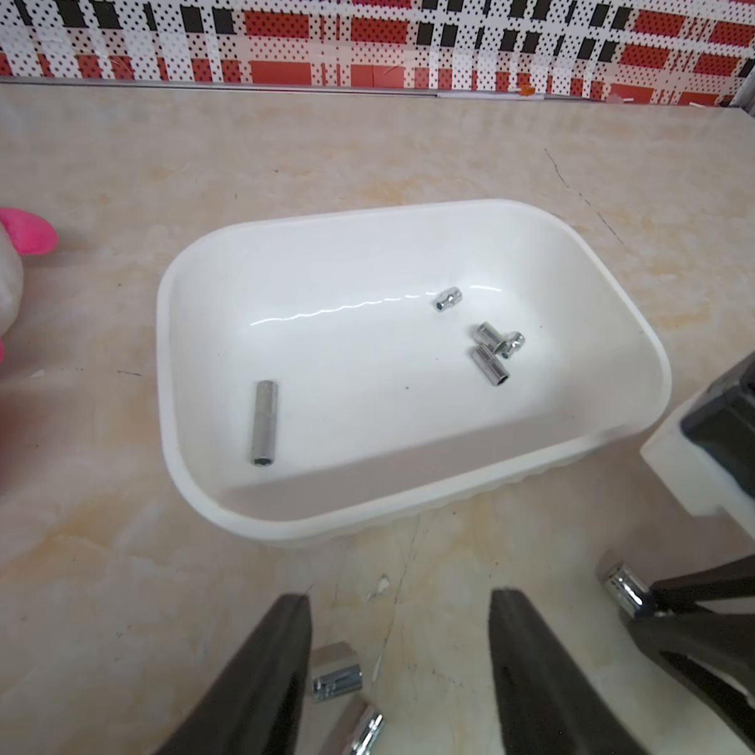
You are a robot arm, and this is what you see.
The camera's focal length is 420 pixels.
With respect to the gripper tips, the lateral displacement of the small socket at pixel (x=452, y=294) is 3.9 centimetres to the right.
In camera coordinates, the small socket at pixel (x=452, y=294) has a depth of 30.5 centimetres.
